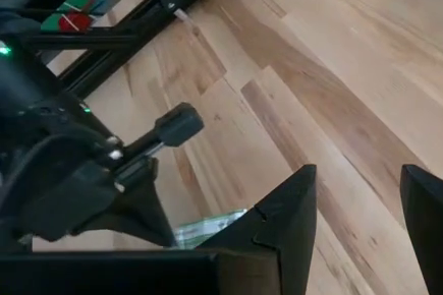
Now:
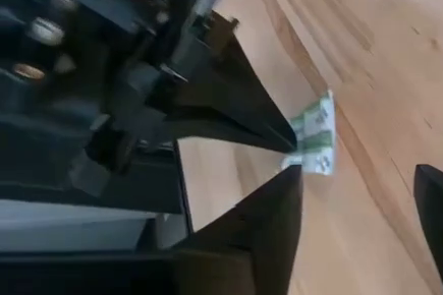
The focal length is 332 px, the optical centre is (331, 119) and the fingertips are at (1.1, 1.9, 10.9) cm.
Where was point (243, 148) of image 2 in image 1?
[128, 237]
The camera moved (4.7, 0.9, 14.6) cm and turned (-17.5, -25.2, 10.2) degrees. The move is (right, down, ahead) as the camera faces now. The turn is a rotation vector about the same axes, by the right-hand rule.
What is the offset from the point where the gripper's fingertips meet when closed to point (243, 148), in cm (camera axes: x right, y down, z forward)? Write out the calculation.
Same point in image 1: (128, 237)
Lens distortion: small
Without the rotation = (128, 237) rotated by (17.5, 25.2, -10.2) degrees = (312, 138)
Shift in x = 312 - 243 = 69 px
Pixels from centre = 312 - 331 = -19 px
Depth = (focal length * move right - pixels from centre * move ahead) / shift = (332 * 4.7 - (-19) * 14.6) / 69 = (1560.4 - (-277.4)) / 69 = 1837.8 / 69 = 26.6 cm
Right of the camera = (x - centre x) * depth / focal length = (243 - 331) * 26.6 / 332 = -7.1 cm
Down from the camera = (y - centre y) * depth / focal length = (148 - 119) * 26.6 / 332 = 2.3 cm
From the fingertips = (right, down, depth) - fingertips = (-7.1, 2.3, 26.6) - (1.1, 1.9, 10.9) = (-8.2, 0.4, 15.7) cm
If I closed now, would that point be between the fingertips? no
